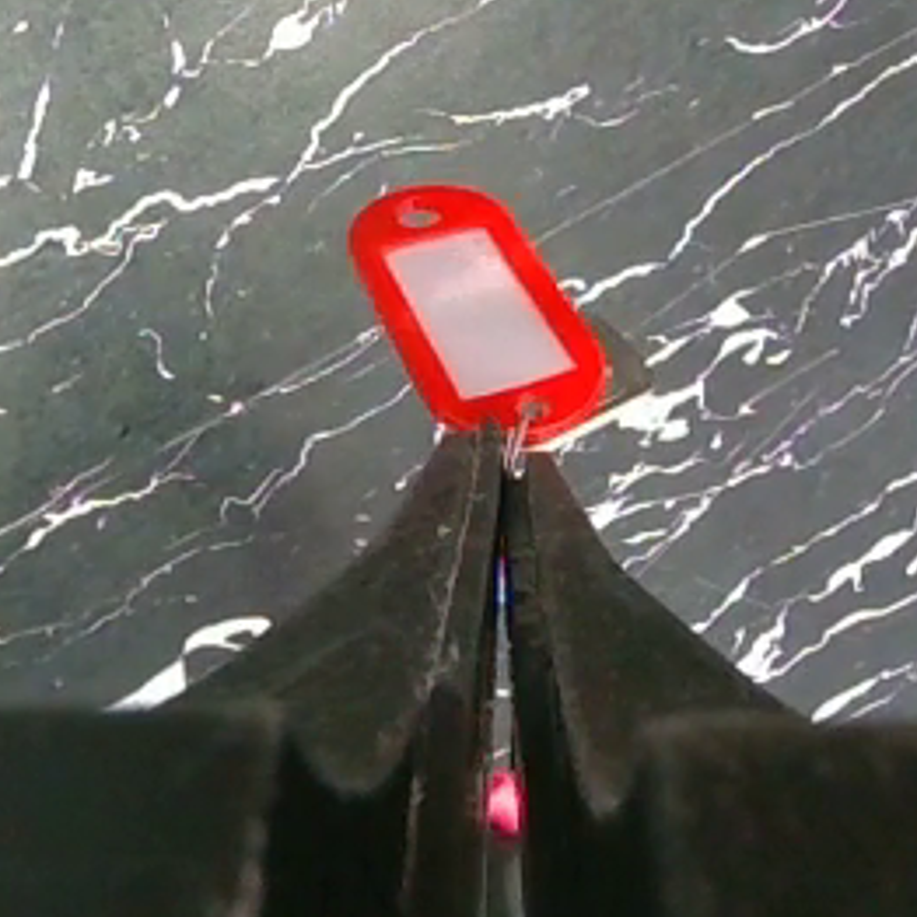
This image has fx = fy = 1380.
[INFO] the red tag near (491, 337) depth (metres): 0.163
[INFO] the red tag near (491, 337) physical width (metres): 0.021
